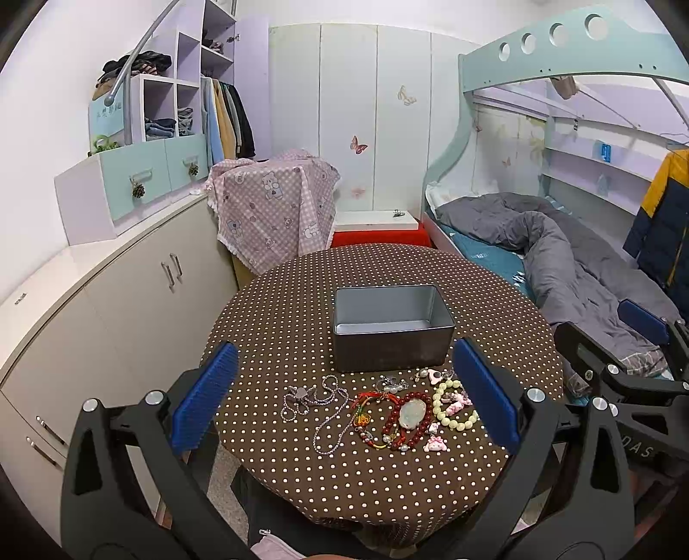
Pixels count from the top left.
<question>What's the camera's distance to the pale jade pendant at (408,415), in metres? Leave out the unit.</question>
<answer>0.244</answer>
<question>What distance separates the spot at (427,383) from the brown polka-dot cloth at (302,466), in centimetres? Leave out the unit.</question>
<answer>17.4</answer>
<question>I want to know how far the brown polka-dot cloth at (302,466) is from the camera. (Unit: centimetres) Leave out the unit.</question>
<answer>20.2</answer>
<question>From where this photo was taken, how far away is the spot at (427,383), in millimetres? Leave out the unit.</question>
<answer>290</answer>
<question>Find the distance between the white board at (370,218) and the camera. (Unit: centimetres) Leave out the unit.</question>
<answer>178.7</answer>
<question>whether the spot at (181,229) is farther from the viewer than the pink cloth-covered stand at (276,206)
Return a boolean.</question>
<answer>False</answer>
